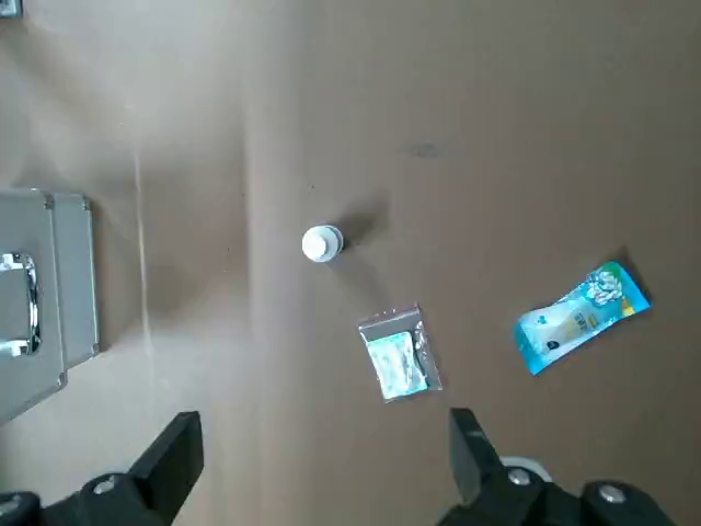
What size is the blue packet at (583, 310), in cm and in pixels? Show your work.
Real size ≈ 17.0 cm
Endpoints: (518, 349), (634, 281)
Apparent size = √((634 - 518)² + (349 - 281)²) = 134 px
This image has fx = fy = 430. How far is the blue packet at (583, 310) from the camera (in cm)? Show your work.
Distance = focal length · real size / apparent size = 430 · 17.0 / 134 = 54.6 cm
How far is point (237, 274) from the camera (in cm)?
61.9
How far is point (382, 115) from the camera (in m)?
0.57
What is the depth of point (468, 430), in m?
0.12
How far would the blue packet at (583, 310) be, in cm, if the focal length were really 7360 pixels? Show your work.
Distance = focal length · real size / apparent size = 7360 · 17.0 / 134 = 933.7 cm
